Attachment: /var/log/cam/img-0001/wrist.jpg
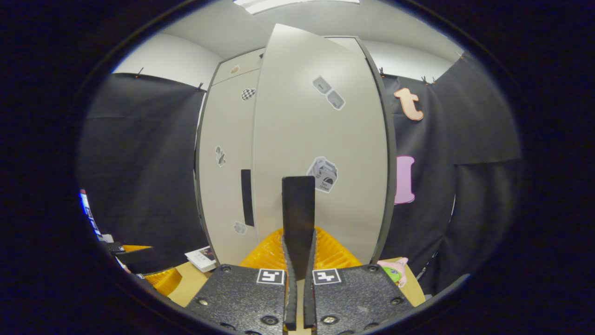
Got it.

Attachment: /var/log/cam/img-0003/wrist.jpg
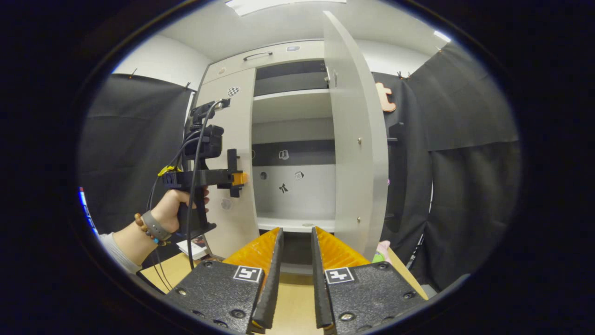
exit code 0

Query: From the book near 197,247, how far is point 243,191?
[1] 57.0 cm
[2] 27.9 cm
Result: [1] 57.0 cm
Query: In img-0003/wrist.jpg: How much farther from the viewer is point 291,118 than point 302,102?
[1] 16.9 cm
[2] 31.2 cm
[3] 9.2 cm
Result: [1] 16.9 cm
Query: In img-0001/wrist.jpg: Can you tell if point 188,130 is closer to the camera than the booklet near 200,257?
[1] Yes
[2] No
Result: [2] No
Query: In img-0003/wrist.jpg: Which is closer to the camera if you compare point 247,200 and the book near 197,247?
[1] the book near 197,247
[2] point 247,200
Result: [2] point 247,200
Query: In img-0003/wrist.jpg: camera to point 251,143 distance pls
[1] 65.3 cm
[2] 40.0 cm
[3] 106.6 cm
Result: [2] 40.0 cm
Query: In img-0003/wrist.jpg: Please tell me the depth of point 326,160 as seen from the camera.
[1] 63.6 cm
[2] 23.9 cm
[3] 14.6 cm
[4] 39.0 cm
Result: [1] 63.6 cm
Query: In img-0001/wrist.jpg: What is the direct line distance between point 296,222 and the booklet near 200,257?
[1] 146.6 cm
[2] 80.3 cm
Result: [2] 80.3 cm
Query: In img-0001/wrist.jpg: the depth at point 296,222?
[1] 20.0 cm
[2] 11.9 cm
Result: [2] 11.9 cm
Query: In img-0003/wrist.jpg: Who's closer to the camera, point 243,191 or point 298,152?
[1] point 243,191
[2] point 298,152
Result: [1] point 243,191
